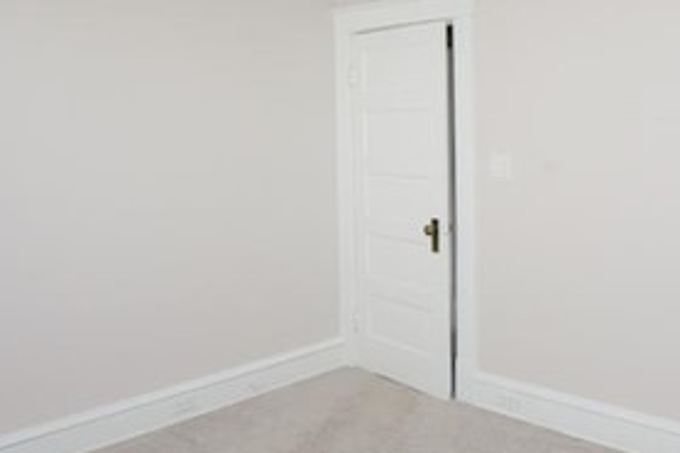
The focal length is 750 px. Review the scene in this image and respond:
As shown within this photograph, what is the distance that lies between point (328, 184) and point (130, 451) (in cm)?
179

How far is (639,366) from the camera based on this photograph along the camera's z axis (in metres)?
3.35

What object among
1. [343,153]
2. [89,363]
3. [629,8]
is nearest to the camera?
[629,8]

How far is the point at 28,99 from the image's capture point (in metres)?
3.40

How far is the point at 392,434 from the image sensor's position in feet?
12.3

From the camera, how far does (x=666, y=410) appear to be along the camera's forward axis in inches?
129

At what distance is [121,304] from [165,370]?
43cm

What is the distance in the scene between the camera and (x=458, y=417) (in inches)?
154

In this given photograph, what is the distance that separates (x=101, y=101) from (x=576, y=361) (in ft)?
8.39

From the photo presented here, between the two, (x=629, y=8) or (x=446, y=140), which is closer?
(x=629, y=8)

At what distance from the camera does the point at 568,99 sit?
3415 millimetres

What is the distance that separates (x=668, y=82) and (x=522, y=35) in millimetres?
784

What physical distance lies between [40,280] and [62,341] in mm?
307

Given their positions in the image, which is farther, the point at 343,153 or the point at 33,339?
the point at 343,153

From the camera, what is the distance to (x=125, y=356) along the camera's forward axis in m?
3.85

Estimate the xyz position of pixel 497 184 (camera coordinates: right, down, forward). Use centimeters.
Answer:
(81, -22, 379)

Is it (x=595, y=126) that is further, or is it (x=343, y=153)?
(x=343, y=153)

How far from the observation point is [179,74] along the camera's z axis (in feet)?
12.7

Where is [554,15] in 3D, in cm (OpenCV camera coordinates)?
(103, -101, 341)

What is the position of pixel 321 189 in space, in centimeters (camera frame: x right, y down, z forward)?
(-10, -24, 456)

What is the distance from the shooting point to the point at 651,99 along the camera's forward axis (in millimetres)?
3122

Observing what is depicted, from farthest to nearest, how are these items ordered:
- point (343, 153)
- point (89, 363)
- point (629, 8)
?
point (343, 153) > point (89, 363) > point (629, 8)

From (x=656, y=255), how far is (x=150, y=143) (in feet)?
8.04
